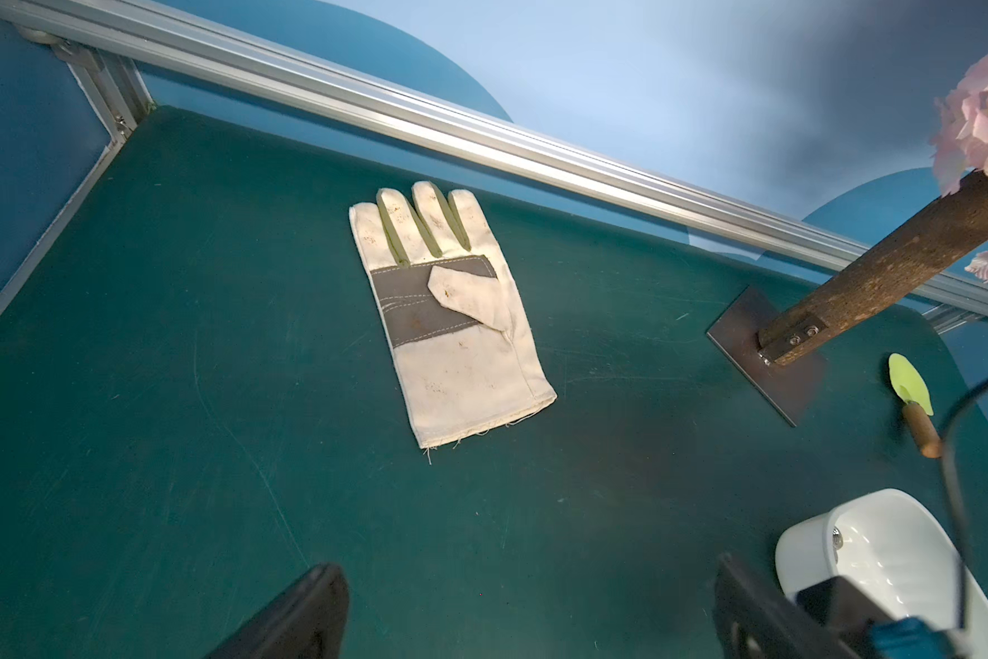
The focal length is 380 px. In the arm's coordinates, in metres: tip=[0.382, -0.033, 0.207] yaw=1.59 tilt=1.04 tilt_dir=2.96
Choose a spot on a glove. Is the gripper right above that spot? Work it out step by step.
Glove: pixel (448, 299)
Spot straight below the gripper: (438, 577)
Offset right in the image ≈ -0.017 m (measured in the arm's xy plane; from this camera angle, the point appears right of the landing spot)
Offset up in the image ≈ 0.204 m
Image right, in the arm's axes = (cos(yaw), sin(yaw)) = (cos(1.59), sin(1.59)) = (-0.019, 1.000)
Image up, in the arm's axes = (-sin(yaw), cos(yaw)) = (-1.000, -0.019)
Move = offset right · image right + offset up · image up = -0.017 · (-0.019, 1.000) + 0.204 · (-1.000, -0.019) = (-0.204, -0.021) m
Target = tip + move = (0.382, -0.033) + (-0.204, -0.021) = (0.178, -0.054) m
Distance to move = √((-0.204)² + (-0.021)²) = 0.205 m
Lined up (within 0.02 m)? 0.205 ≥ 0.02, so no
